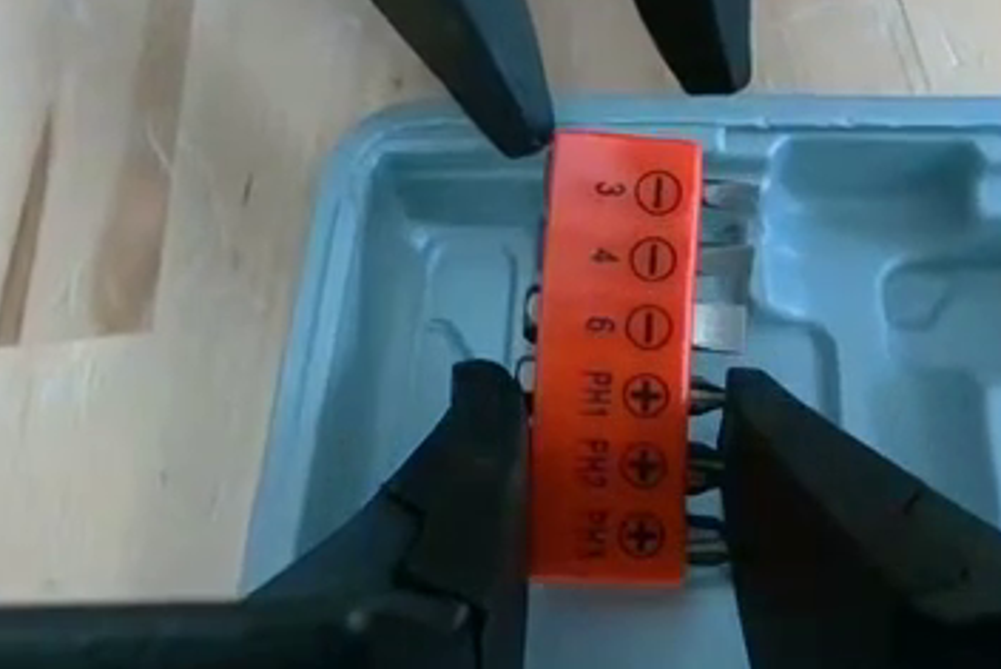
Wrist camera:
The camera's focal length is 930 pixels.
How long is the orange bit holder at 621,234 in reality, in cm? 5.2 centimeters.
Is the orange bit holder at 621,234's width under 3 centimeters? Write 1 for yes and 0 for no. 1
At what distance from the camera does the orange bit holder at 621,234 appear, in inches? 4.4 inches.
